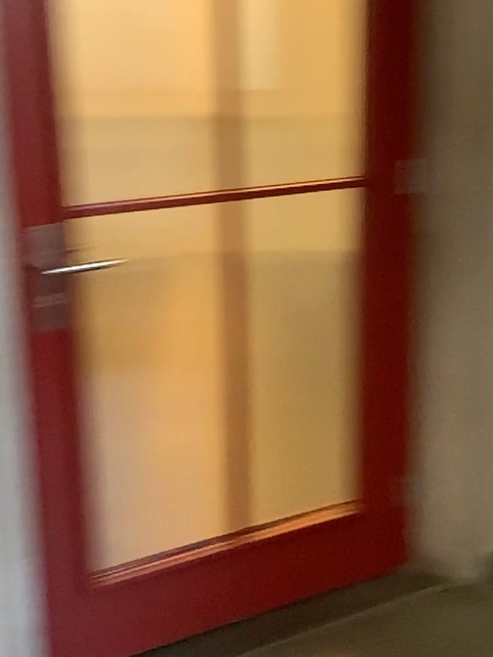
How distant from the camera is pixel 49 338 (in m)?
2.72

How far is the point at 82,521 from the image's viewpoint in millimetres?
2864

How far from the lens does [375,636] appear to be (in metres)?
3.03

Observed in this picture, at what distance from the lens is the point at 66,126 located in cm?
261

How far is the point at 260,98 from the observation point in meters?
2.85

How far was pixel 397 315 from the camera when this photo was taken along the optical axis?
313 centimetres

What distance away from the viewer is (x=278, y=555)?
10.4 ft

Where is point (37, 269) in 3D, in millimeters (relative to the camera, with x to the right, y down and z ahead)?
(-444, -125, 2660)

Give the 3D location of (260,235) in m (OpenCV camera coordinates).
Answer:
(0.04, -0.22, 2.94)

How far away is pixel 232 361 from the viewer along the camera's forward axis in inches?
117

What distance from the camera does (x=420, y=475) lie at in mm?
3173
